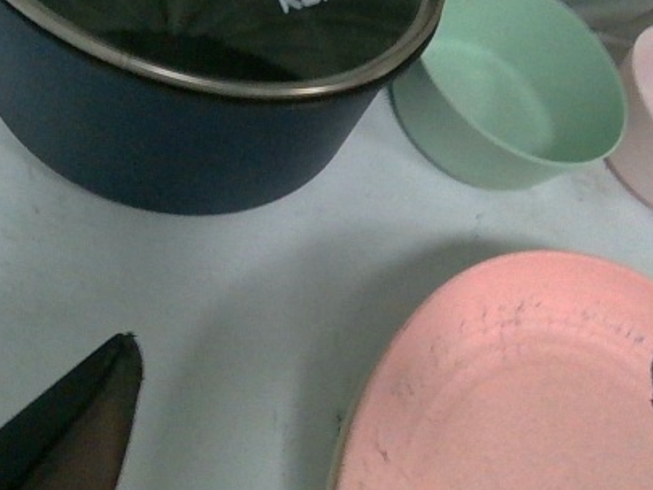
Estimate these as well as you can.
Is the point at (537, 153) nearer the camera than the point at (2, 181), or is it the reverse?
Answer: the point at (2, 181)
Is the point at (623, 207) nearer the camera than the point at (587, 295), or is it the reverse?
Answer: the point at (587, 295)
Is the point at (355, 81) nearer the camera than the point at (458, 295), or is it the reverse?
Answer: the point at (355, 81)
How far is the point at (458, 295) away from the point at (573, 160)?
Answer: approximately 10.8 cm
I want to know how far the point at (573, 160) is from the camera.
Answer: approximately 30.4 cm
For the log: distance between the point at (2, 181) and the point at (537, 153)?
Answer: approximately 25.0 cm
